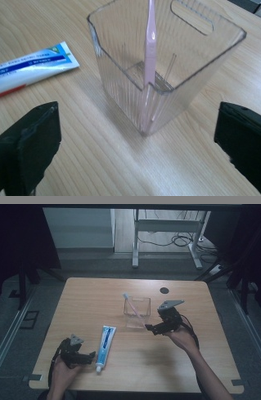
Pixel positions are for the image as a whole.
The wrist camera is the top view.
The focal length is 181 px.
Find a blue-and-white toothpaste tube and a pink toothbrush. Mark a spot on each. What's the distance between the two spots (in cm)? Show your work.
Blue-and-white toothpaste tube: pixel (4, 79), depth ≈ 23.1 cm
Pink toothbrush: pixel (149, 50), depth ≈ 18.7 cm
Offset in the image plane ≈ 18.2 cm
Depth offset = 23.1 − 18.7 = 4.4 cm
Total distance = √(offset in the image plane² + depth offset²) = √(18.2² + 4.4²) = 18.7 cm
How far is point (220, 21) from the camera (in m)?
0.152
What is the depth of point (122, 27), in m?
0.204
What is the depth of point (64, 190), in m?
0.188
